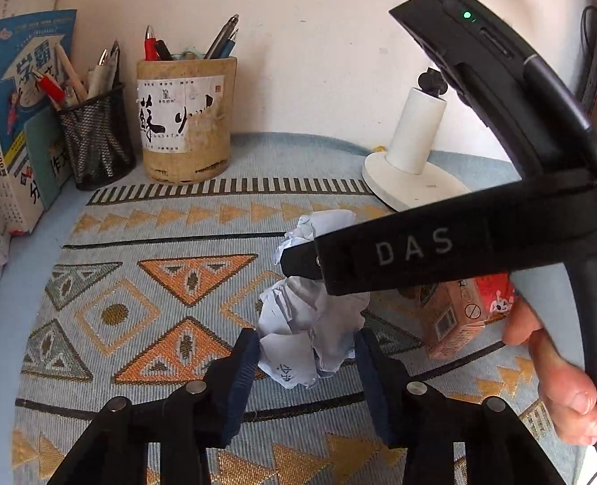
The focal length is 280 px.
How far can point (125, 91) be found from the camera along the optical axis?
226 mm

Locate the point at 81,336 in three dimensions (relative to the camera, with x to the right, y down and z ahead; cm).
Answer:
(-12.9, 5.2, 11.8)

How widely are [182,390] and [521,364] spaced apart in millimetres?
224

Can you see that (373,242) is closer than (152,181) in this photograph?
Yes

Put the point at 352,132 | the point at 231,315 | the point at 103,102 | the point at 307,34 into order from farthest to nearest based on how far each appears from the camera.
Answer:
the point at 352,132, the point at 307,34, the point at 103,102, the point at 231,315

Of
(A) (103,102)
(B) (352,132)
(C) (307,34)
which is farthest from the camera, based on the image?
(B) (352,132)

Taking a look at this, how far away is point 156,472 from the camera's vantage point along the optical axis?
0.078 meters

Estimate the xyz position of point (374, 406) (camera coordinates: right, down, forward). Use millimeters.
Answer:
(26, 55, 78)

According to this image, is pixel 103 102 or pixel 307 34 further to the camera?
pixel 307 34

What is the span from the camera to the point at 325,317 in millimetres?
110

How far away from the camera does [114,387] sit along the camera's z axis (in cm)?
10.3

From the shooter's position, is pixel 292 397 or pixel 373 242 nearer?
pixel 373 242

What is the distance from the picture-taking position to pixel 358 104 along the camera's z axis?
31.1 centimetres

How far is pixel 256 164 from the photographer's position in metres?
0.287

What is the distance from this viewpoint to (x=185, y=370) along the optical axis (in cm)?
12.1

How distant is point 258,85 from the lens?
0.902 ft

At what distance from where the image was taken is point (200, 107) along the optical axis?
20.0 cm

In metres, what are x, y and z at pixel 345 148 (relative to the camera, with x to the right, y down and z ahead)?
(0.062, -0.125, 0.347)

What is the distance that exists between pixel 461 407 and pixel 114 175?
1.053 feet

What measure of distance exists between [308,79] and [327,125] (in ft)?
0.221

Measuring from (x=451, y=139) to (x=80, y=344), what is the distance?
19.65 inches

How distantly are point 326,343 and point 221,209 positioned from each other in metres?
0.153

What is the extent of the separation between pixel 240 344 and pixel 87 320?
11.1 cm
